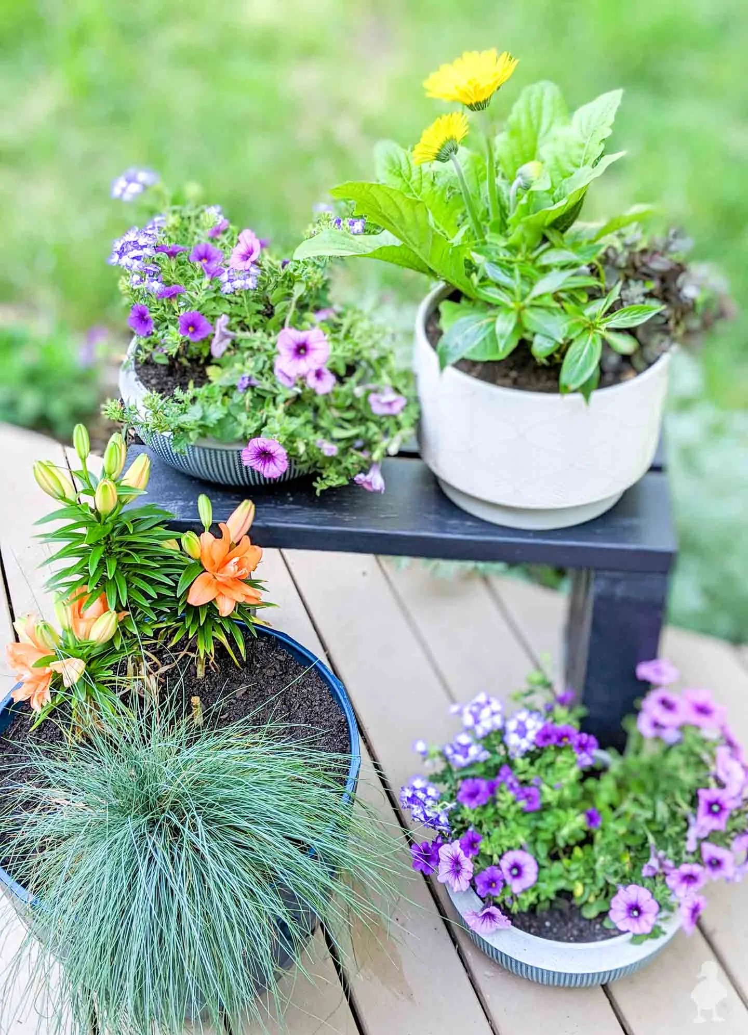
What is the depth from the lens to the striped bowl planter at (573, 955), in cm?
124.5
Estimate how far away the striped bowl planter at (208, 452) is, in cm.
123.6
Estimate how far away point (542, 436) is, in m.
1.223
